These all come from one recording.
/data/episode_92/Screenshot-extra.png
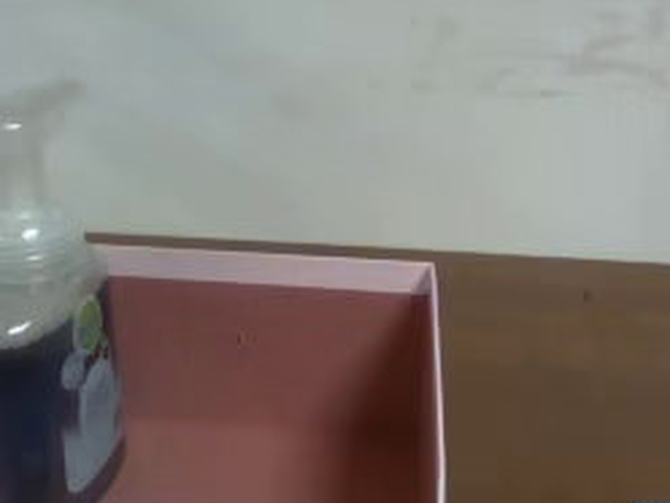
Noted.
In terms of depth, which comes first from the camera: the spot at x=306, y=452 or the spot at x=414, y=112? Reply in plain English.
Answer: The spot at x=306, y=452 is closer.
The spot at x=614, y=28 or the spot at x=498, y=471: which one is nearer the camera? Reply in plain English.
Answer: the spot at x=498, y=471
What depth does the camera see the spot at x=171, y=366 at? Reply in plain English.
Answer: Close to 41cm.
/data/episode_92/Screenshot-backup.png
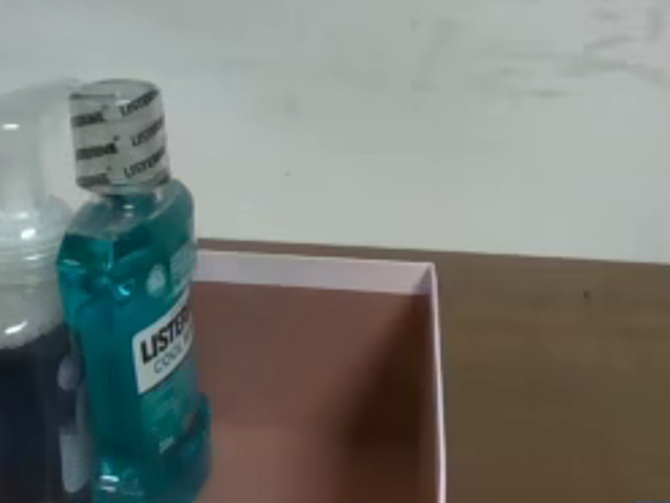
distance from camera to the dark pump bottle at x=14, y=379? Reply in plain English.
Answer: Approximately 31cm.
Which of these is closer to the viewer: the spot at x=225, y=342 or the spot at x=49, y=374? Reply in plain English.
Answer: The spot at x=49, y=374 is in front.
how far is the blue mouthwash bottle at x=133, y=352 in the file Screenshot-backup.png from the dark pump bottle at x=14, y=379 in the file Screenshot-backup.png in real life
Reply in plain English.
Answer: Around 5cm.
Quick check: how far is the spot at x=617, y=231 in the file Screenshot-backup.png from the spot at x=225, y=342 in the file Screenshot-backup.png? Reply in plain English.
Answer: Close to 33cm.
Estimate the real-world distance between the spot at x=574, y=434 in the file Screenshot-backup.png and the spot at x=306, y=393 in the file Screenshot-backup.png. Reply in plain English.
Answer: ~13cm
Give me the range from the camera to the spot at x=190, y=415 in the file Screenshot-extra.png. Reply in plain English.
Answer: I'd say 42cm.
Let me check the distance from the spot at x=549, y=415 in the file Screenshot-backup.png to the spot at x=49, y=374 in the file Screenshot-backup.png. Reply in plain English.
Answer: About 25cm.
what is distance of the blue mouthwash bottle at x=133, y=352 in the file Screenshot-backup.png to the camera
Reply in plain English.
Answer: Its depth is about 31cm.
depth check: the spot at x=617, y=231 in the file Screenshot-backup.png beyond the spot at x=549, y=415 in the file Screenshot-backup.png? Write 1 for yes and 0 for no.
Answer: 1
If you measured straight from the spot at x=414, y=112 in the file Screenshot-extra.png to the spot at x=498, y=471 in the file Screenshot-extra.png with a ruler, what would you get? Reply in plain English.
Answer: Around 28cm.
